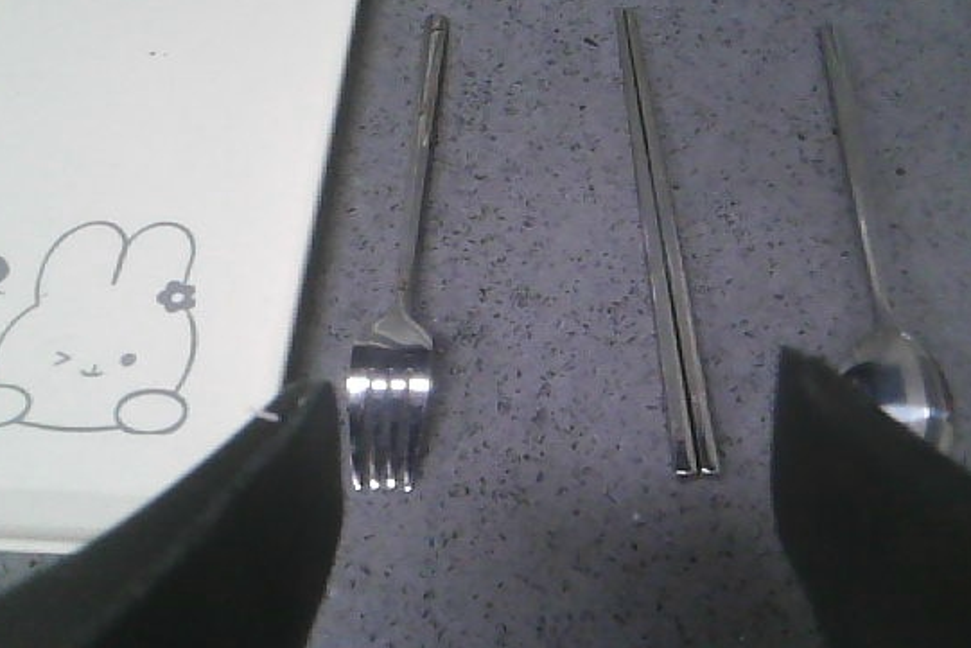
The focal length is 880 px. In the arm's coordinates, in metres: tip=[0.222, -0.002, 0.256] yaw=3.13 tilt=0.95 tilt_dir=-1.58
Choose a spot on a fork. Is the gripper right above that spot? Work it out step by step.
Fork: at (390, 374)
Where the gripper would land: (570, 625)
Gap right in the picture ~ -0.053 m
Gap up in the picture ~ 0.068 m
Picture right, in the arm's axes = (cos(yaw), sin(yaw)) = (cos(3.13), sin(3.13)) = (-1.000, 0.012)
Picture up, in the arm's axes = (-sin(yaw), cos(yaw)) = (-0.012, -1.000)
Move = gap right * picture right + gap up * picture up = -0.053 * (-1.000, 0.012) + 0.068 * (-0.012, -1.000) = (0.052, -0.069) m
New position = tip + move = (0.222, -0.002) + (0.052, -0.069) = (0.274, -0.071) m
Length of the move = sqrt(0.052**2 + (-0.069)**2) = 0.086 m
Lined up (within 0.02 m)? 0.086 >= 0.02, so no
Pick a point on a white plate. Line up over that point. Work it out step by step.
White plate: at (166, 18)
Where the gripper would land: (570, 625)
Gap right in the picture ~ -0.153 m
Gap up in the picture ~ 0.215 m
Picture right, in the arm's axes = (cos(yaw), sin(yaw)) = (cos(3.13), sin(3.13)) = (-1.000, 0.012)
Picture up, in the arm's axes = (-sin(yaw), cos(yaw)) = (-0.012, -1.000)
Move = gap right * picture right + gap up * picture up = -0.153 * (-1.000, 0.012) + 0.215 * (-0.012, -1.000) = (0.150, -0.217) m
New position = tip + move = (0.222, -0.002) + (0.150, -0.217) = (0.372, -0.219) m
Length of the move = sqrt(0.150**2 + (-0.217)**2) = 0.264 m
Lined up before moving (within 0.02 m)? 0.264 >= 0.02, so no
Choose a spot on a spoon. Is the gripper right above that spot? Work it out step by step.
Spoon: at (896, 372)
Where the gripper would land: (570, 625)
Gap right in the picture ~ 0.104 m
Gap up in the picture ~ 0.070 m
Picture right, in the arm's axes = (cos(yaw), sin(yaw)) = (cos(3.13), sin(3.13)) = (-1.000, 0.012)
Picture up, in the arm's axes = (-sin(yaw), cos(yaw)) = (-0.012, -1.000)
Move = gap right * picture right + gap up * picture up = 0.104 * (-1.000, 0.012) + 0.070 * (-0.012, -1.000) = (-0.105, -0.069) m
New position = tip + move = (0.222, -0.002) + (-0.105, -0.069) = (0.117, -0.071) m
Length of the move = sqrt((-0.105)**2 + (-0.069)**2) = 0.126 m
Lined up (within 0.02 m)? 0.126 >= 0.02, so no
